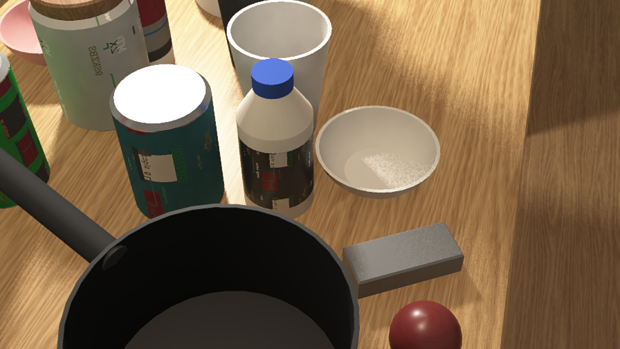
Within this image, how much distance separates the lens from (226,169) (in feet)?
2.034

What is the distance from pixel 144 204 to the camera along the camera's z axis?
22.28 inches

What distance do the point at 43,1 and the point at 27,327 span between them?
0.249m

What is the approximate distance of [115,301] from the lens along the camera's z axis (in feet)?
1.532

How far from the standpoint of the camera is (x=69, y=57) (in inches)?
23.16

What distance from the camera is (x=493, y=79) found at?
0.702 metres

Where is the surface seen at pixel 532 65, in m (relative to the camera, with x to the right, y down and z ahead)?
(0.222, -0.109, 0.717)

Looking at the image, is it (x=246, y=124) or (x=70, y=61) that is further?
(x=70, y=61)

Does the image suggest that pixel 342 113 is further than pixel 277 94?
Yes

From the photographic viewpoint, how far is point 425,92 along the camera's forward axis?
690 millimetres

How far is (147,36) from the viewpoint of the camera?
680 mm

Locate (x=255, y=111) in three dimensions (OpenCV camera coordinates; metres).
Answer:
(-0.039, -0.045, 0.512)

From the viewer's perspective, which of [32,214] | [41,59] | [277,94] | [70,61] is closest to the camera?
[32,214]

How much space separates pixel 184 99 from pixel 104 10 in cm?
11.9

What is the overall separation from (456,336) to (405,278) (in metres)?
0.074

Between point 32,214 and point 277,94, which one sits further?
point 277,94

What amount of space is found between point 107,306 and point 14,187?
9.7cm

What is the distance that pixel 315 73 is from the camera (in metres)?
0.584

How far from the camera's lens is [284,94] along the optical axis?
0.504 metres

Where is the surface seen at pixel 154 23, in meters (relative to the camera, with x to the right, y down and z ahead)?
(-0.146, -0.142, 0.676)

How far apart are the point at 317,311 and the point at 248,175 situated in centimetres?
12.2

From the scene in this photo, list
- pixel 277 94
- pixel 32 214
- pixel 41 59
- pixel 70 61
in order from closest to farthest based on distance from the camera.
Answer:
pixel 32 214 < pixel 277 94 < pixel 70 61 < pixel 41 59

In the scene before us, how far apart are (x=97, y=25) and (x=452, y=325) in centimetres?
35.6
